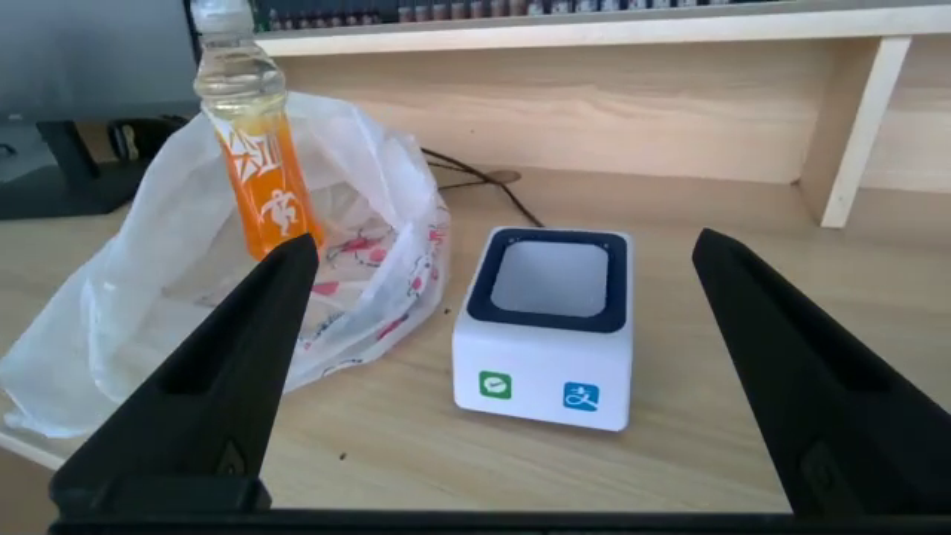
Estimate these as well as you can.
more distant: the white barcode scanner or the orange drink bottle: orange drink bottle
the white barcode scanner measured width (cm): 9.6
the white plastic shopping bag distance from viewpoint (cm): 39.1
